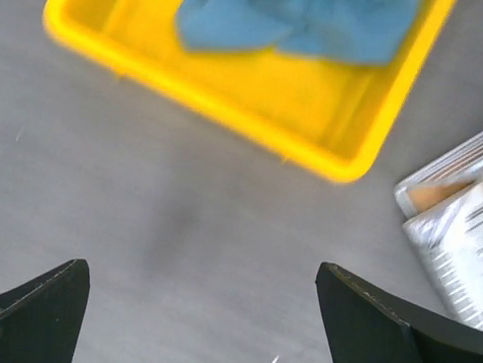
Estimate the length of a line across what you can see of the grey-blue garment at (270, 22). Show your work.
Actual size: about 17.4 cm
Edge pixels: (177, 22), (412, 22)
Apparent size = 412 - 177 = 235 px
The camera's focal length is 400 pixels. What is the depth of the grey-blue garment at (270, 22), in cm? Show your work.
Distance from the camera = focal length * actual size / apparent size = 400 * 17.4 / 235 = 29.6 cm
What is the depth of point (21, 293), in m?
0.106
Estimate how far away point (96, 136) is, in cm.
33.1
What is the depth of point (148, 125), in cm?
33.0
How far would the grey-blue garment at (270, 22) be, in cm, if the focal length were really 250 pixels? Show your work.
Distance from the camera = focal length * actual size / apparent size = 250 * 17.4 / 235 = 18.5 cm
